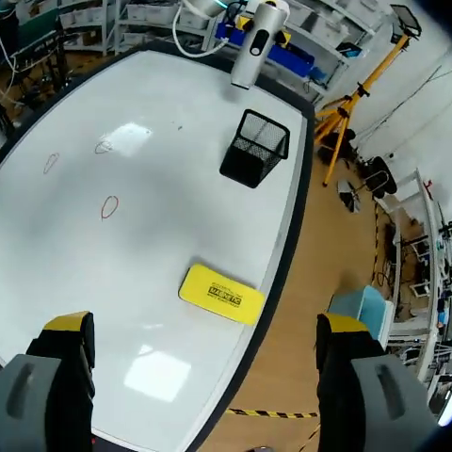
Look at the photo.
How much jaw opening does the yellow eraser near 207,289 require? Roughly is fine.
Roughly 46 mm
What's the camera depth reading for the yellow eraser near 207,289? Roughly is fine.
Roughly 239 mm
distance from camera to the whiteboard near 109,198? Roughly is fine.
Roughly 273 mm
